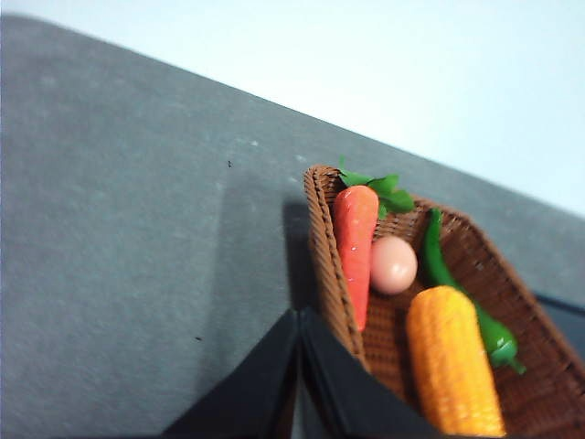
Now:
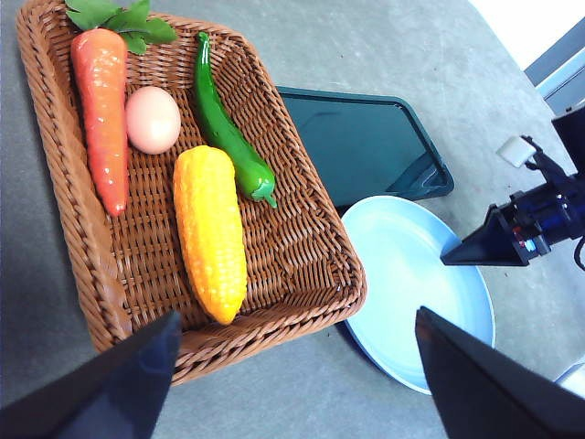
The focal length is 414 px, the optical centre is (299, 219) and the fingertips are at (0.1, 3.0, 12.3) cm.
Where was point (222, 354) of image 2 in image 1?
out of view
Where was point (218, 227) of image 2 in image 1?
[470, 364]
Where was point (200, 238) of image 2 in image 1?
[450, 371]
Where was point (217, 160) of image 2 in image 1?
[461, 301]
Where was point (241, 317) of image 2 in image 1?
out of view
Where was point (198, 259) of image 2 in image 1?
[447, 395]
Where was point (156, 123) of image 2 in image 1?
[396, 264]
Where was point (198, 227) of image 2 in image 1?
[447, 359]
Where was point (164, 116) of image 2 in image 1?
[404, 261]
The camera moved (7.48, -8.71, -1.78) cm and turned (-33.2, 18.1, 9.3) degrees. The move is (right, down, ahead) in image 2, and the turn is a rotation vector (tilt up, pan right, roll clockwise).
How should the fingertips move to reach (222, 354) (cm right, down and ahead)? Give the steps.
In image 1: out of view, so can't triangulate
Depth ≈ 23.9 cm
Right of the camera = (x − centre x) × depth / focal length = (222 − 299) × 23.9 / 414 = -4.4 cm
Down from the camera = (y − centre y) × depth / focal length = (354 − 219) × 23.9 / 414 = 7.8 cm
From the fingertips = (right, down, depth) − fingertips = (-4.4, 7.8, 23.9) − (0.1, 3.0, 12.3) = (-4.5, 4.8, 11.6) cm
Between the fingers? no
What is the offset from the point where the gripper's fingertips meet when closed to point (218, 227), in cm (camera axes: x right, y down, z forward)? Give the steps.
In image 1: (470, 364)
Lens distortion: small
With the camera's turn undone = (470, 364) rotated by (33.2, -18.1, -9.3) degrees = (327, 97)
Disparity in y = 97 − 227 = -130 px
Pixels from centre = 97 − 219 = -122 px
Depth = (focal length × move down − pixels from centre × move ahead) / disparity = (414 × (-8.71) − (-122) × (-1.78)) / (-130) = (-3605.94 − 217.16) / (-130) = -3823.1 / (-130) = 29.4 cm
Right of the camera = (x − centre x) × depth / focal length = (218 − 299) × 29.4 / 414 = -5.8 cm
Down from the camera = (y − centre y) × depth / focal length = (227 − 219) × 29.4 / 414 = 0.6 cm
From the fingertips = (right, down, depth) − fingertips = (-5.8, 0.6, 29.4) − (0.1, 3.0, 12.3) = (-5.9, -2.4, 17.1) cm
Between the fingers? no
